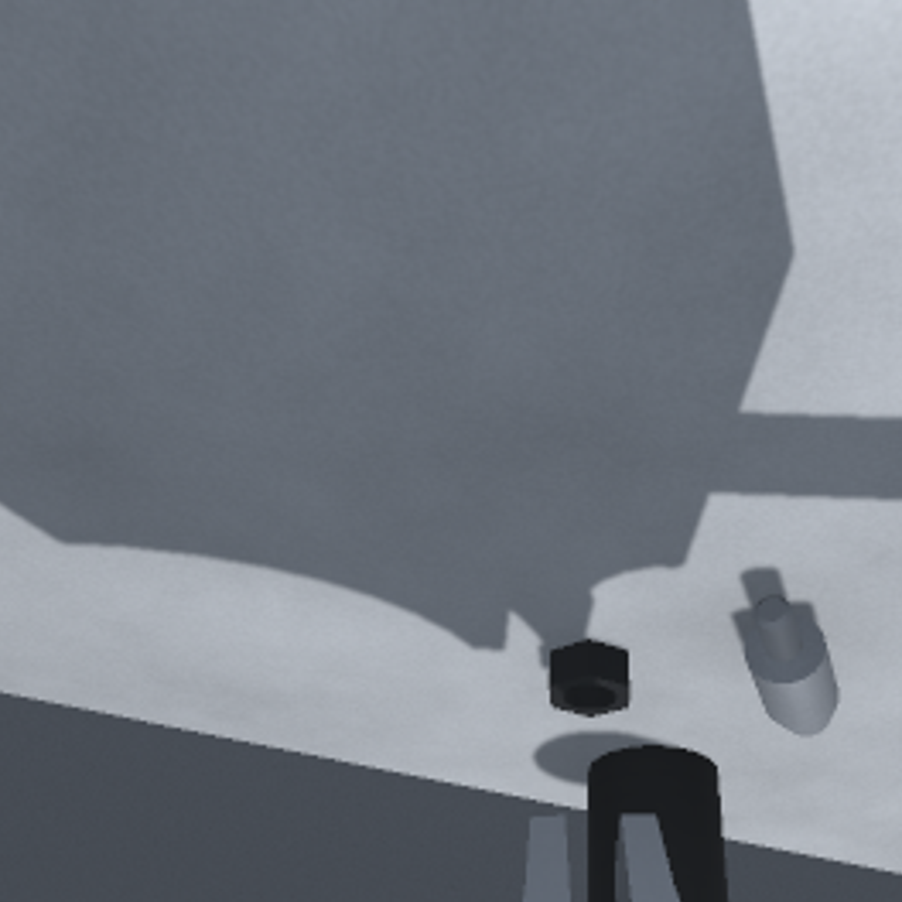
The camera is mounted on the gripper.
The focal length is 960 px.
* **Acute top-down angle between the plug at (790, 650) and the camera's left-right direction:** 65°
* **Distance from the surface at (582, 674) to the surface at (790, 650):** 32 millimetres
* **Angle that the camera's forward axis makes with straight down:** 49°
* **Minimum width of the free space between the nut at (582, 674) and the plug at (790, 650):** 19 millimetres
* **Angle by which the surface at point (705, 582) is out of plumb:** 90°
